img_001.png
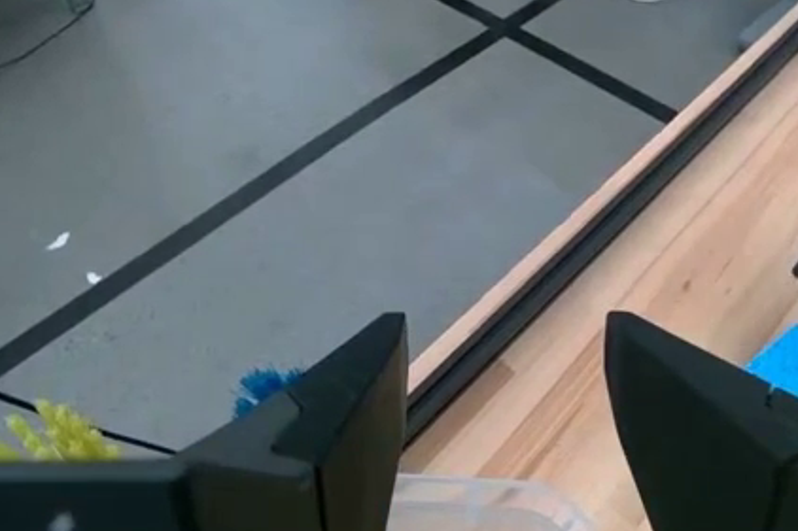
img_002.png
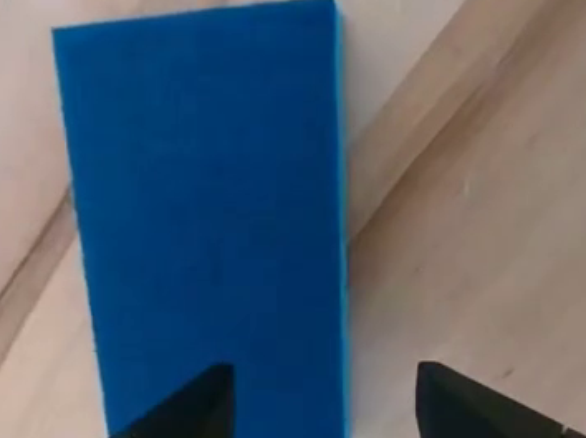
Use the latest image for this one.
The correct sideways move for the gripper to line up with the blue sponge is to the left.
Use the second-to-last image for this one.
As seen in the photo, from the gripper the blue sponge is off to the right.
